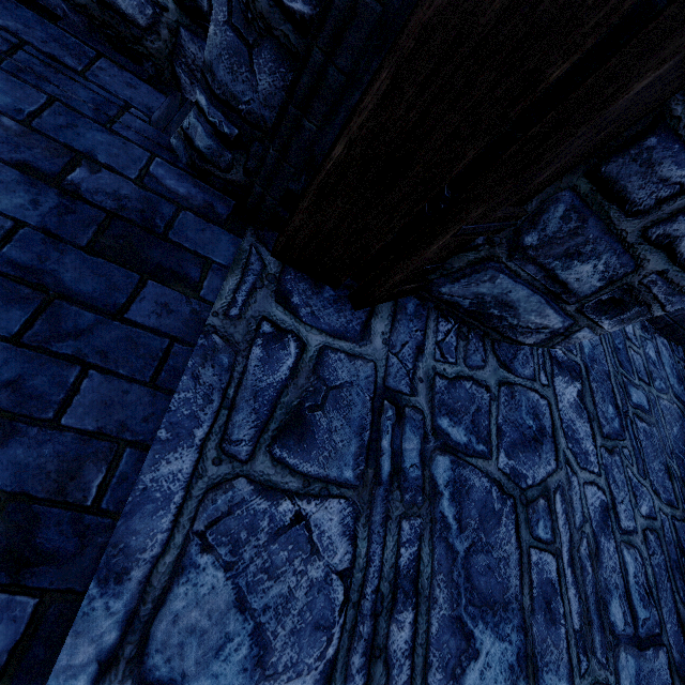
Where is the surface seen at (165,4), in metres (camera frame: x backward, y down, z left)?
(-1.36, -1.34, 0.70)

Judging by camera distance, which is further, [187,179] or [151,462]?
[187,179]

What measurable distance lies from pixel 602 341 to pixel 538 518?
2.10m

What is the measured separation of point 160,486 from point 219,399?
0.32 meters

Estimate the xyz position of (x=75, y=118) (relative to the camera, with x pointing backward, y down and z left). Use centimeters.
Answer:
(-133, -87, 104)

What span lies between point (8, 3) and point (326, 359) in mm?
1906

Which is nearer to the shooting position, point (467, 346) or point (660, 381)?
point (467, 346)

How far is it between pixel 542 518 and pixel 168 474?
6.26 feet

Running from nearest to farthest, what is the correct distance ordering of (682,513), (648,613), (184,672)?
(184,672) < (648,613) < (682,513)

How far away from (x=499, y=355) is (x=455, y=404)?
24.0 inches

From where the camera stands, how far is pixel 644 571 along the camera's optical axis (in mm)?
2199

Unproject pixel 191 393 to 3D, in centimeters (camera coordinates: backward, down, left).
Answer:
(-119, 18, 52)

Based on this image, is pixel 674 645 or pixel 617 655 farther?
pixel 674 645

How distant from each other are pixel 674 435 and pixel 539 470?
236 cm

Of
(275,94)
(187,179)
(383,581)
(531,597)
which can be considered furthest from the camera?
(531,597)

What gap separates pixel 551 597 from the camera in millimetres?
1704

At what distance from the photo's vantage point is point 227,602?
1.03 meters

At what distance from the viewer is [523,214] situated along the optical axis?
1385 mm

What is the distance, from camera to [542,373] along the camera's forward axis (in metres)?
2.43

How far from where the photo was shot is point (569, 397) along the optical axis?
8.21ft

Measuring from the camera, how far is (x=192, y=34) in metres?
1.43

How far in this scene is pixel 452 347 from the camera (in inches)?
79.2

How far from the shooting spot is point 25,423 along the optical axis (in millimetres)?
943
